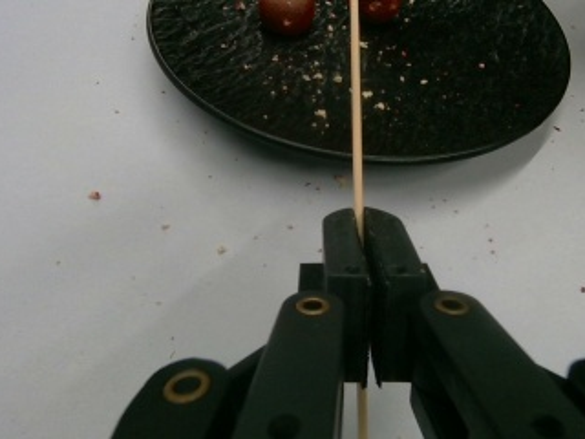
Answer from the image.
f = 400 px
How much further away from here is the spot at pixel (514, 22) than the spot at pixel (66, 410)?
About 8.8 centimetres.
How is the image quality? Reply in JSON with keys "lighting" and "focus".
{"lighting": "soft and somewhat dim", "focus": "slightly soft"}
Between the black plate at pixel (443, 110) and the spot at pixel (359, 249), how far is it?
About 11.7 centimetres.
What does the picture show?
A black gripper holds a thin wooden stick over a black plate with small round reddish items, on a white surface scattered with crumbs.
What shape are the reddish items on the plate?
Small and round
